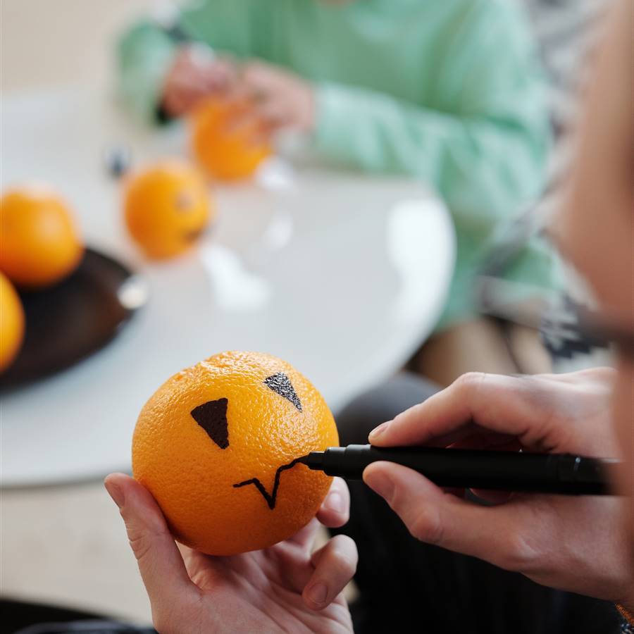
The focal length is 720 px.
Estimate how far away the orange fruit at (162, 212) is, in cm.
68.2
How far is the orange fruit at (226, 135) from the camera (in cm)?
83.8
